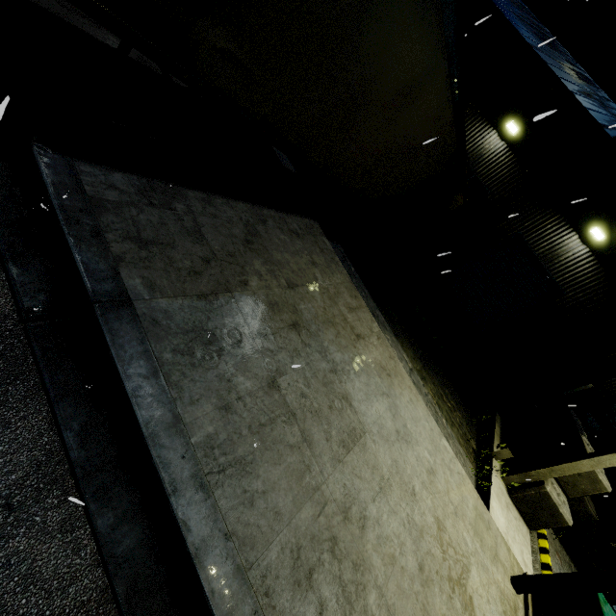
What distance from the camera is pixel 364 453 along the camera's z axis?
13.8 feet

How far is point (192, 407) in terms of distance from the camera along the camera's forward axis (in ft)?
9.17

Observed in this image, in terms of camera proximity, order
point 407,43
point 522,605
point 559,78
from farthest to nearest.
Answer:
point 559,78
point 522,605
point 407,43

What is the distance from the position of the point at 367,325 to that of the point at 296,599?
15.0ft

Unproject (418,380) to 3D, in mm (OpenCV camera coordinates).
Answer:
(3067, 2022, 8570)

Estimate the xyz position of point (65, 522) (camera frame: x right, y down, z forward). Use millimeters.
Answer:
(-1610, 1425, 2049)

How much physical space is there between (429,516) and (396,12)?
6.68m

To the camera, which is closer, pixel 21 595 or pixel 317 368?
pixel 21 595

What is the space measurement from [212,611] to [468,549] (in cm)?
452

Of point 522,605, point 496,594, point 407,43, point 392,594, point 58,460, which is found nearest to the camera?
point 58,460

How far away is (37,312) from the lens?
2480mm

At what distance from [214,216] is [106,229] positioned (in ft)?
5.48

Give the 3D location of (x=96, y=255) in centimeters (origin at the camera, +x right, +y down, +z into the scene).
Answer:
(-196, -49, 286)

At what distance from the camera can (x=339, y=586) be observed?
115 inches

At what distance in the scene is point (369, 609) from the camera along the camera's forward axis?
3.04 meters

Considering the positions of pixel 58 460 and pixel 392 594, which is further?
pixel 392 594

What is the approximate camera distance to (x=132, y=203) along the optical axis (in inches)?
139

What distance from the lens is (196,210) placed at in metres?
4.32

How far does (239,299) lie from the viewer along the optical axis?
400 cm

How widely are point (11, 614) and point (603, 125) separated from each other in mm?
10917

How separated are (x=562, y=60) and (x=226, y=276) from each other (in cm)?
1166

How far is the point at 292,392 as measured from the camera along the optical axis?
151 inches

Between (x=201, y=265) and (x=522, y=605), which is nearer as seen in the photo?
(x=201, y=265)
